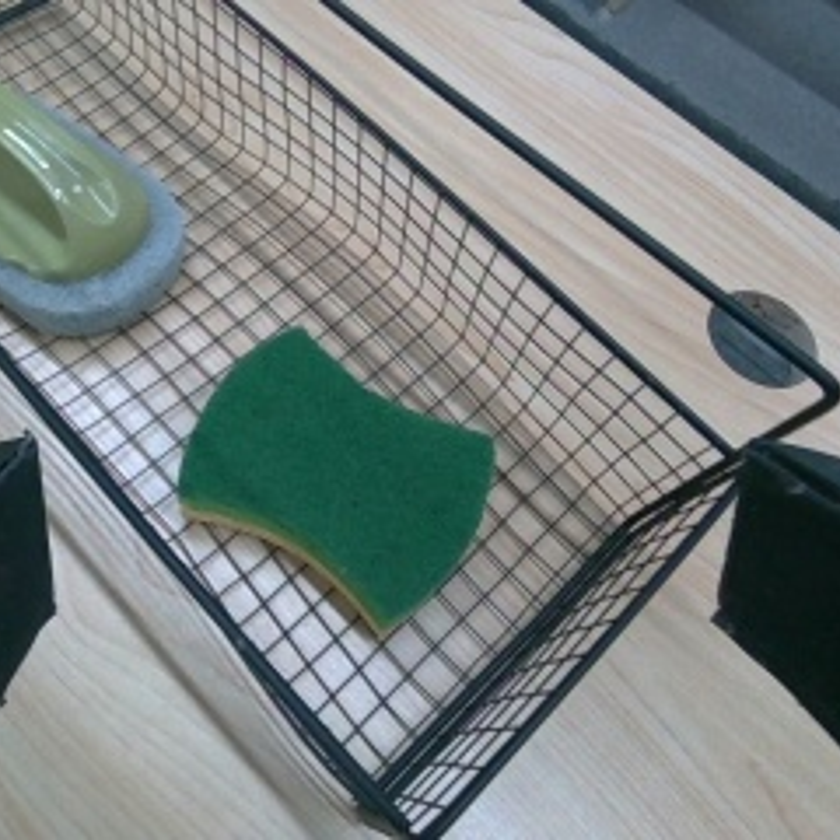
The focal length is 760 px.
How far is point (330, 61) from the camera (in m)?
0.378
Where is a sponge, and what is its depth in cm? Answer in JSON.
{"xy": [323, 470], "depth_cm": 25.8}
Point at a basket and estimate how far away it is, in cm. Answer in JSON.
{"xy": [341, 246], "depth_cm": 33.1}
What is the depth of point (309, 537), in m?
0.248
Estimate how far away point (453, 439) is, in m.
0.266
